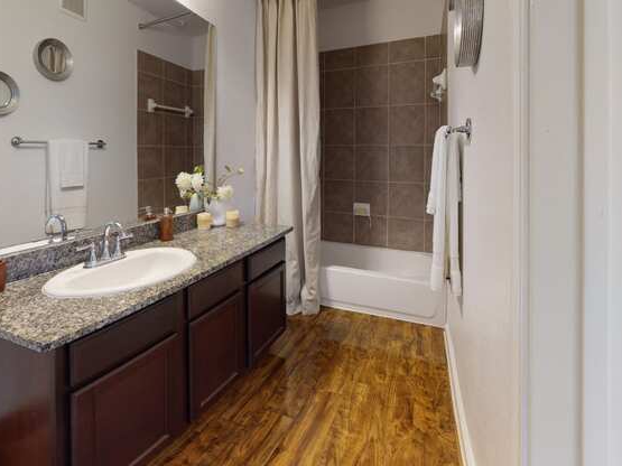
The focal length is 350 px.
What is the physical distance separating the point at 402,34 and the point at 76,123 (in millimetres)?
2745

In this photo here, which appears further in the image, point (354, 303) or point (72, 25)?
point (354, 303)

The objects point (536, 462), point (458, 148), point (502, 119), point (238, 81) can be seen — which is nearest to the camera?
point (536, 462)

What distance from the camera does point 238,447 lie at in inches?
59.9

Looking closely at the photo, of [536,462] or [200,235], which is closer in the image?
[536,462]

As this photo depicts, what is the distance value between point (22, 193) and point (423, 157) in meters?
2.86

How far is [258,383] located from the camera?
1.98 meters

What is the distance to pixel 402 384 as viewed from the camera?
6.48 feet

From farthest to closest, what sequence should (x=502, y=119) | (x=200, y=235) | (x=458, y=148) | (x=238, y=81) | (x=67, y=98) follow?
(x=238, y=81)
(x=200, y=235)
(x=458, y=148)
(x=67, y=98)
(x=502, y=119)

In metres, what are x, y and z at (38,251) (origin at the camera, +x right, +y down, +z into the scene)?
(-1.08, 0.07, 1.38)

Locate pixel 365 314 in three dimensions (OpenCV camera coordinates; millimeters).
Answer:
(451, 670, 2903)

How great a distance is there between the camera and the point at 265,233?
214cm

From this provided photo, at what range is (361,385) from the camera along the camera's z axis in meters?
1.96

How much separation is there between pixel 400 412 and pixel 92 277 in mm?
1546

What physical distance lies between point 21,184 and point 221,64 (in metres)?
1.59

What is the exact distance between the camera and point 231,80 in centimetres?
260

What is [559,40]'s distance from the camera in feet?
1.46

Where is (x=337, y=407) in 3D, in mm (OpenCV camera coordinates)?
(135, 885, 1786)

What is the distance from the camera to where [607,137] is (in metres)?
0.41

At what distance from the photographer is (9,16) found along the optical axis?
4.15ft

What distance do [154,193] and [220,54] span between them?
44.9 inches

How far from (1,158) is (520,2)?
1.62 m
